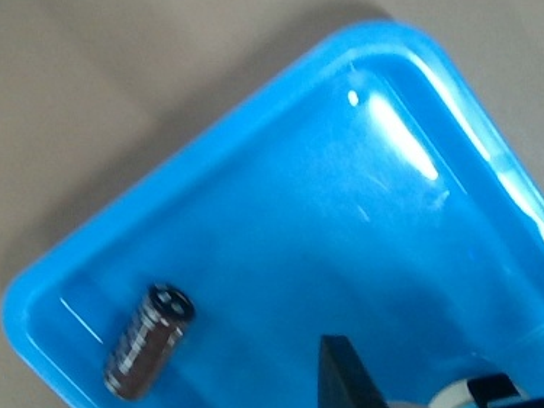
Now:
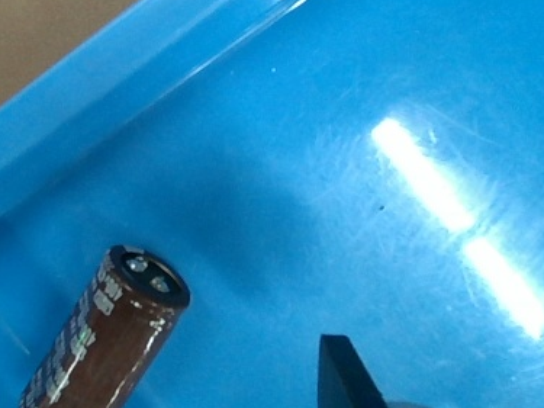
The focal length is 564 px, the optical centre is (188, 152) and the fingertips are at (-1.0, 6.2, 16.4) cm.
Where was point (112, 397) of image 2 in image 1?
[154, 369]
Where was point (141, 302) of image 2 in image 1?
[167, 320]
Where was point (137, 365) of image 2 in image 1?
[167, 351]
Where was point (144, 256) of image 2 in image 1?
[168, 290]
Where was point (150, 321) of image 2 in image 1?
[173, 330]
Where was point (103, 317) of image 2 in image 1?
[148, 329]
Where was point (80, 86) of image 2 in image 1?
[128, 214]
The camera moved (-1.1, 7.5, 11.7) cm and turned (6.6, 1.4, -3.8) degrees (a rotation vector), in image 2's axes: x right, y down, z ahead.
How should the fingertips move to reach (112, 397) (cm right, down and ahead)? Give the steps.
Same point in image 1: (154, 369)
Lens distortion: small
Without the rotation = (154, 369) rotated by (-6.6, -1.4, 3.8) degrees = (121, 445)
Disparity in y = 445 - 397 = 48 px
Pixels from centre = 445 - 152 = 293 px
Depth = (focal length * move down - pixels from centre * move ahead) / disparity = (564 * 7.5 - 293 * 11.7) / 48 = (4230 - 3428.1) / 48 = 801.9 / 48 = 16.7 cm
Right of the camera = (x - centre x) * depth / focal length = (112 - 188) * 16.7 / 564 = -2.3 cm
Down from the camera = (y - centre y) * depth / focal length = (397 - 152) * 16.7 / 564 = 7.3 cm
From the fingertips = (right, down, depth) - fingertips = (-2.3, 7.3, 16.7) - (-1.0, 6.2, 16.4) = (-1.3, 1.1, 0.3) cm
If I closed now, would that point be between the fingertips? maybe
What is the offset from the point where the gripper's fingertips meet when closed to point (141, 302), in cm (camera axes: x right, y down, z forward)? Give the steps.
Same point in image 1: (167, 320)
Lens distortion: small
Without the rotation = (167, 320) rotated by (-6.6, -1.4, 3.8) degrees = (138, 392)
Disparity in y = 392 - 302 = 90 px
Pixels from centre = 392 - 152 = 240 px
Depth = (focal length * move down - pixels from centre * move ahead) / disparity = (564 * 7.5 - 240 * 11.7) / 90 = (4230 - 2808) / 90 = 1422 / 90 = 15.8 cm
Right of the camera = (x - centre x) * depth / focal length = (141 - 188) * 15.8 / 564 = -1.3 cm
Down from the camera = (y - centre y) * depth / focal length = (302 - 152) * 15.8 / 564 = 4.2 cm
From the fingertips = (right, down, depth) - fingertips = (-1.3, 4.2, 15.8) - (-1.0, 6.2, 16.4) = (-0.3, -2.0, -0.6) cm
If I closed now, would that point be between the fingertips? no
